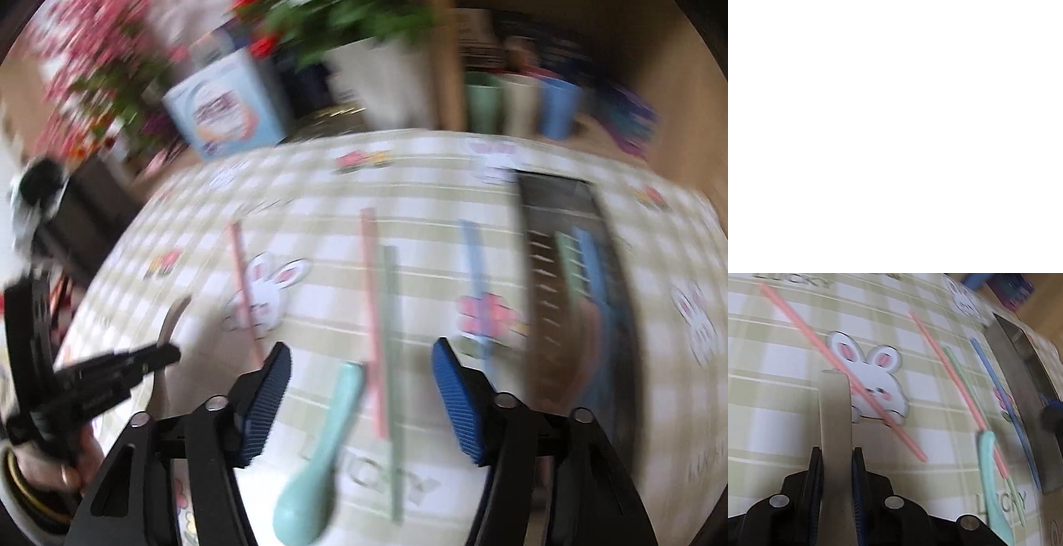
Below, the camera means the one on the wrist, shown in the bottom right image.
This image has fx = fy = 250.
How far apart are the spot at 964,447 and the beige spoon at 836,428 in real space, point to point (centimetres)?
14.8 cm.

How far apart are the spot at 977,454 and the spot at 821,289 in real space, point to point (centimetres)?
23.8 cm.

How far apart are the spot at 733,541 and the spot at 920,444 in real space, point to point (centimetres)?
16.2 cm.

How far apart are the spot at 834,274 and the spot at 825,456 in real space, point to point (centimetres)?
25.1 cm.

